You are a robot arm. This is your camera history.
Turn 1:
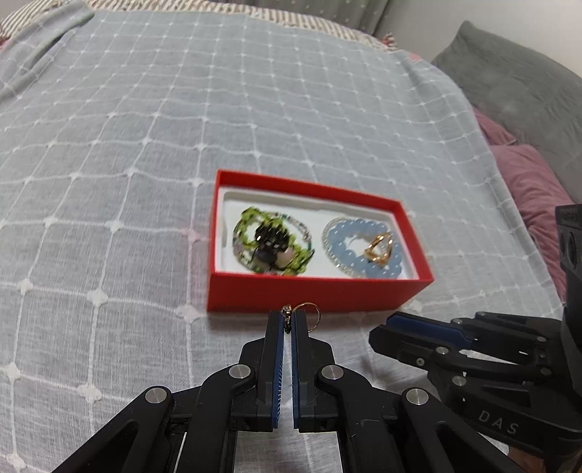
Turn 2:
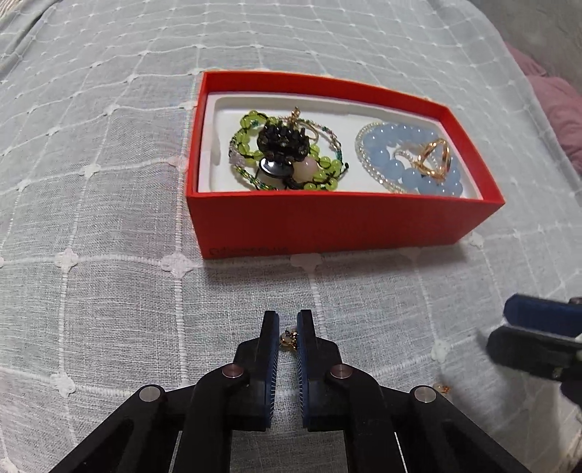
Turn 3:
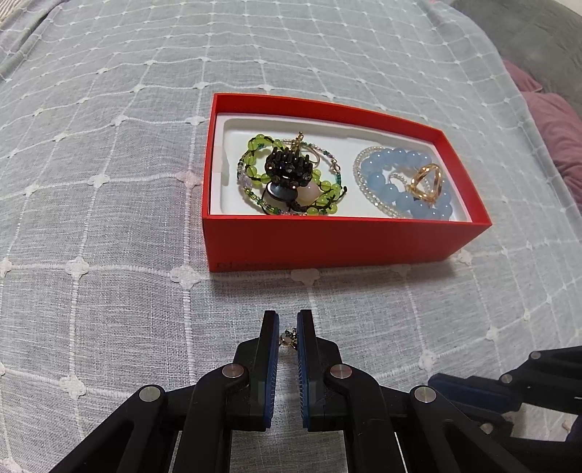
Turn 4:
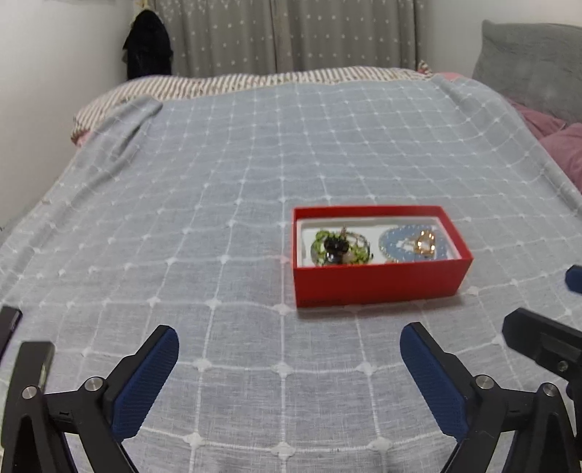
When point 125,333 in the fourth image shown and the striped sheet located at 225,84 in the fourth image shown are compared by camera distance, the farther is the striped sheet located at 225,84 in the fourth image shown.
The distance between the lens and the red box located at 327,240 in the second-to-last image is 13 cm.
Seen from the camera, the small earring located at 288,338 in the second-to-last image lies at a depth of 13 cm.
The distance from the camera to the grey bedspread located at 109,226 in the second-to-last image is 14 cm.
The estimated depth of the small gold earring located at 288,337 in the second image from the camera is 12 cm.
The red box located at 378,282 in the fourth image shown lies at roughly 23 cm from the camera.
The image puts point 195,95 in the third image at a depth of 22 cm.
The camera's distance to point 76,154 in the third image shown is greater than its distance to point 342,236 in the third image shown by 3 cm.
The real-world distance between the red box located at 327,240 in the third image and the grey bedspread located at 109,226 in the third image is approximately 13 cm.
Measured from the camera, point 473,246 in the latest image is 30 cm away.
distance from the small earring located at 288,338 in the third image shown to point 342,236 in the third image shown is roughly 6 cm
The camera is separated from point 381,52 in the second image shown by 35 cm.
